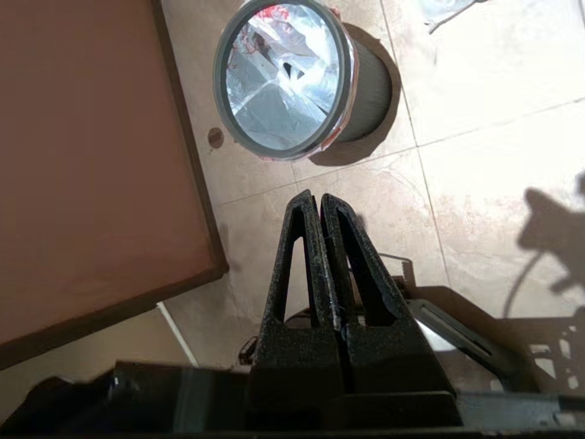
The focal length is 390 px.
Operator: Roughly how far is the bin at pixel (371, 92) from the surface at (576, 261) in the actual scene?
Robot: about 0.464 m
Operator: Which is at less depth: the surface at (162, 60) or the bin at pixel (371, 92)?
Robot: the bin at pixel (371, 92)
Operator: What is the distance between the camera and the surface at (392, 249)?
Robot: about 0.862 m
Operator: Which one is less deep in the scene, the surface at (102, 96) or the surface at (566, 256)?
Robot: the surface at (566, 256)
